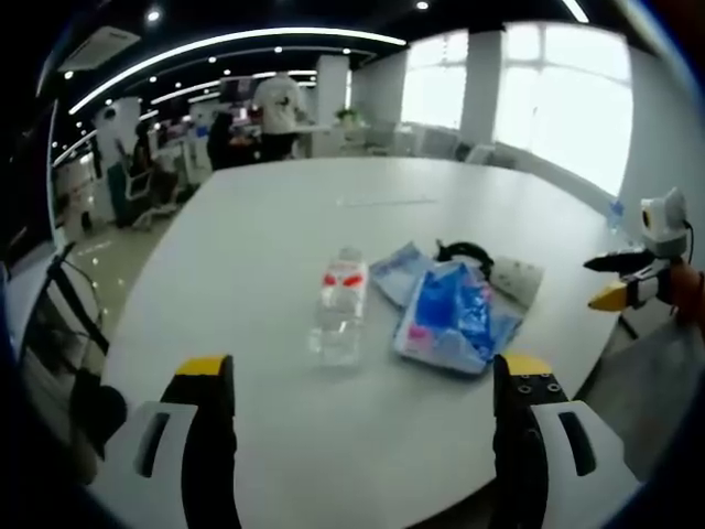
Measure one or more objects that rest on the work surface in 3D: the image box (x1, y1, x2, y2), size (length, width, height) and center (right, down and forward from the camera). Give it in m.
1. blue plastic package: [393, 262, 521, 374]; [0.147, 0.136, 0.060]; [0.133, 0.063, 0.238] m

